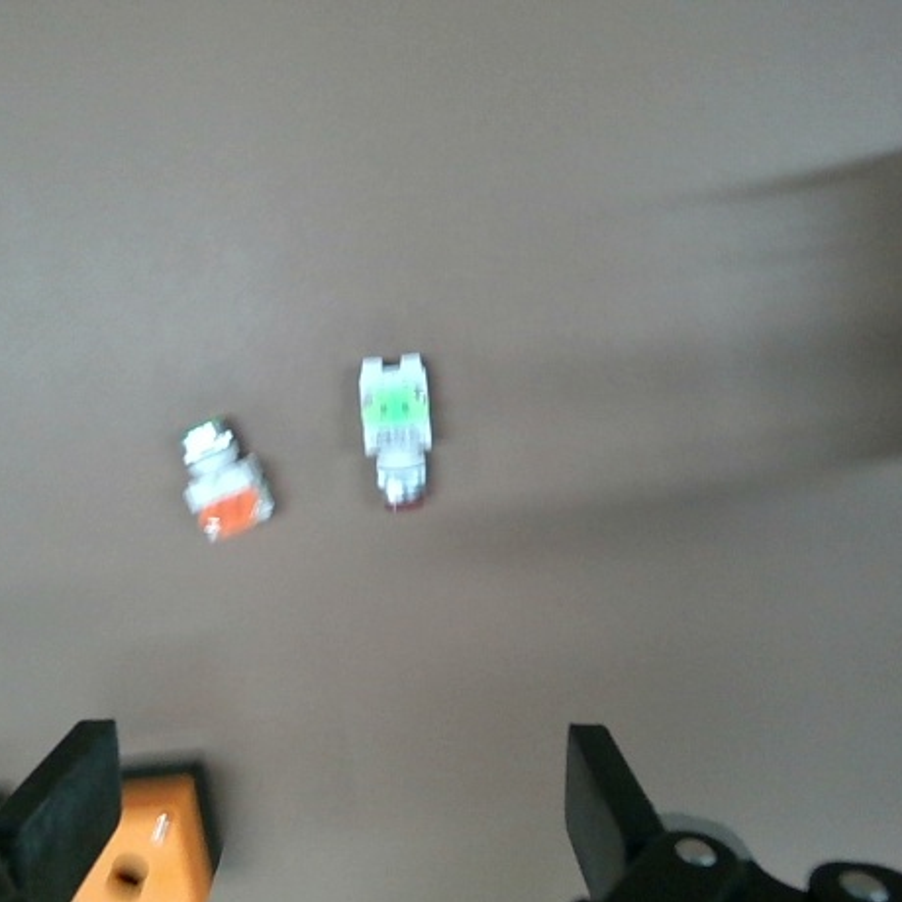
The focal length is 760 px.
> Vertically, in the gripper's view, how far is the button at (228,491) from the jaws' center line?
0.032 m up
> Distance the end effector must still advance to draw level with the button at (228,491)?
about 0.267 m
> Estimate the left/right move needed to align the gripper with the button at (228,491).
0.081 m to the left
